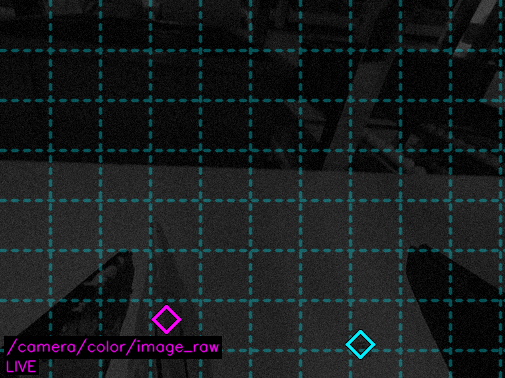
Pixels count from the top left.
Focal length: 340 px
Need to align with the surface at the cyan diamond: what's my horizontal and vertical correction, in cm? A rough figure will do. Right: 9 centimeters and down: 19 centimeters
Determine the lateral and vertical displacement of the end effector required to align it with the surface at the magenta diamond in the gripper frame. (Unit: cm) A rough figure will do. Left: 4 centimeters and down: 5 centimeters
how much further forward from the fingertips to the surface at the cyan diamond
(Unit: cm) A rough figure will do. Approx. 10 centimeters
